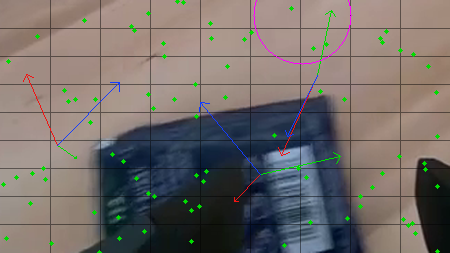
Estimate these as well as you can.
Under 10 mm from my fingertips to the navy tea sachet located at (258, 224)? no
